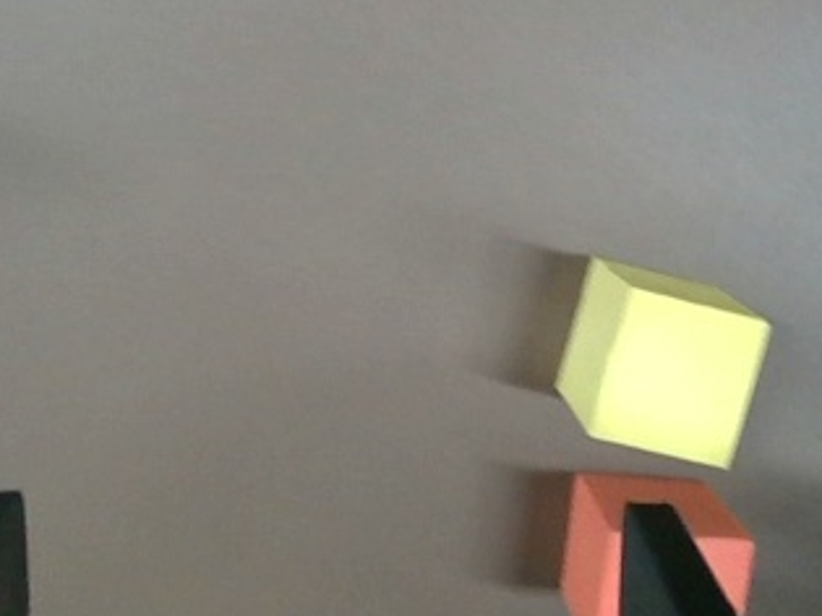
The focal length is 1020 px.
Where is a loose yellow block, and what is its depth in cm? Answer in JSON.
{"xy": [664, 361], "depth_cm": 40.4}
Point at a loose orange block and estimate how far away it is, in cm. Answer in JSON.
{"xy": [598, 544], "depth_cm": 42.4}
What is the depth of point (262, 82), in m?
0.440
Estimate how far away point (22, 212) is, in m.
0.440
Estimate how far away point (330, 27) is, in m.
0.438
